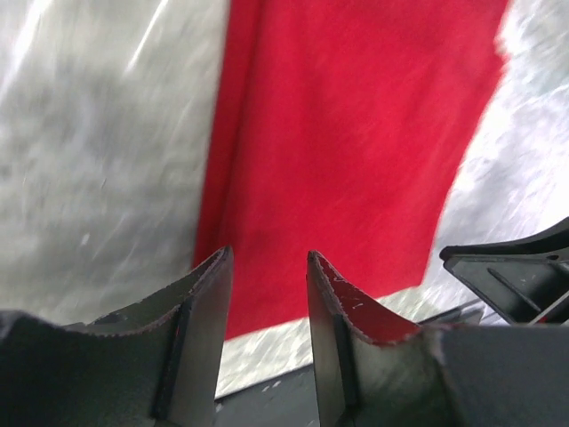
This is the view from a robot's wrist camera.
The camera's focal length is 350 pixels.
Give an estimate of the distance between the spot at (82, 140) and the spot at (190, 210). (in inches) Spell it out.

Two inches

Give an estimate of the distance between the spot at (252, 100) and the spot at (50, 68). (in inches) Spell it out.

Three inches

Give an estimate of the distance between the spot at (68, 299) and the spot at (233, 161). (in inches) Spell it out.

Four inches

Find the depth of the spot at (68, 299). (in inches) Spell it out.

Six inches

